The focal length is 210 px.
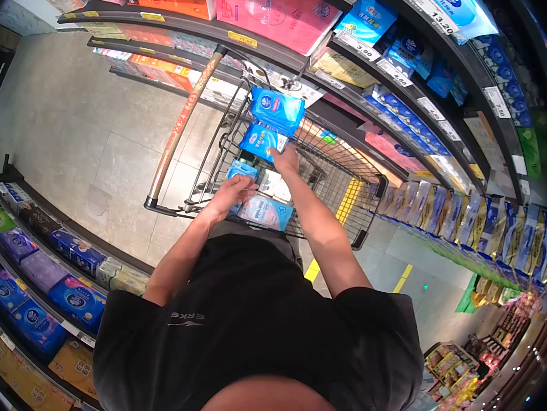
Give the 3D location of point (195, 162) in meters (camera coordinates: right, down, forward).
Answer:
(-0.503, -0.277, 1.305)

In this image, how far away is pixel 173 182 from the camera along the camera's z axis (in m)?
1.28

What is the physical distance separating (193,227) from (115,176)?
123.2 cm

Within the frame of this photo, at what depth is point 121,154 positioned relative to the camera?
118.4cm

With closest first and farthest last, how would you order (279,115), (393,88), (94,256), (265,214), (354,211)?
1. (393,88)
2. (279,115)
3. (265,214)
4. (354,211)
5. (94,256)

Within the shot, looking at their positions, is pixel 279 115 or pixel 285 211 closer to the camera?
pixel 279 115

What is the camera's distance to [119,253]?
1292 mm

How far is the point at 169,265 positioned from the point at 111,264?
1157 millimetres

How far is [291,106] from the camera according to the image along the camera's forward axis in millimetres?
551

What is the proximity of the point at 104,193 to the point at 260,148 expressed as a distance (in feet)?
4.34

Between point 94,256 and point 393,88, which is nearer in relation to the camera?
point 393,88

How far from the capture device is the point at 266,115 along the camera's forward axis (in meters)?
0.56

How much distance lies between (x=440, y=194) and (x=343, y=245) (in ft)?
2.64

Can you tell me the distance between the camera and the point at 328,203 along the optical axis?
101.2cm

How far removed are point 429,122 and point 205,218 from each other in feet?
2.07

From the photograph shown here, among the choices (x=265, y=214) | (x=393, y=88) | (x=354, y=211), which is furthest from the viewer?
(x=354, y=211)

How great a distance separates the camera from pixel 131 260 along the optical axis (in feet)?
4.33

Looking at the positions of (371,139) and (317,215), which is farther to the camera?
(371,139)

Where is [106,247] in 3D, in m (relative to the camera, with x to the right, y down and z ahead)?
(-1.291, 0.327, 1.254)

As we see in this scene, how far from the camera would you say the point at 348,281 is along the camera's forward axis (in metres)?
0.29

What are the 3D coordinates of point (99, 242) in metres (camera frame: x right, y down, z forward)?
(-1.356, 0.298, 1.236)

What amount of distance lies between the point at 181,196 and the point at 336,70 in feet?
3.85

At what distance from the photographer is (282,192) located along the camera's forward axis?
671mm
